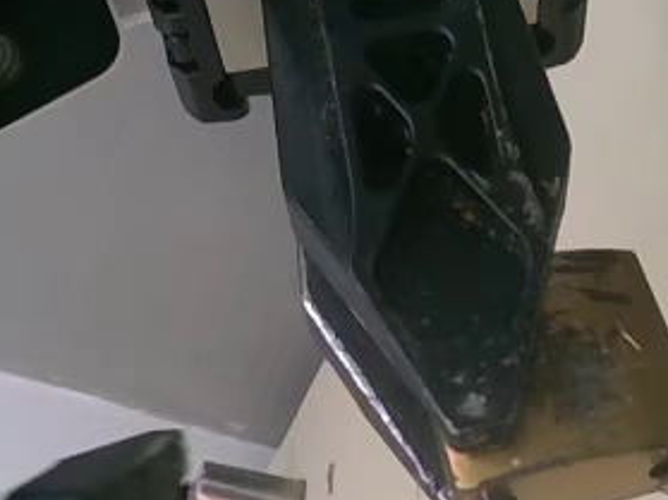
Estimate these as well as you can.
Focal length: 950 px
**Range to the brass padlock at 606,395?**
99 millimeters.

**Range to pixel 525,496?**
96 millimeters.

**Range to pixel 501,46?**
101 millimeters.

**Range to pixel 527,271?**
92 millimeters.

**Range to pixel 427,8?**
104 millimeters.

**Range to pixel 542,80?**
100 millimeters.

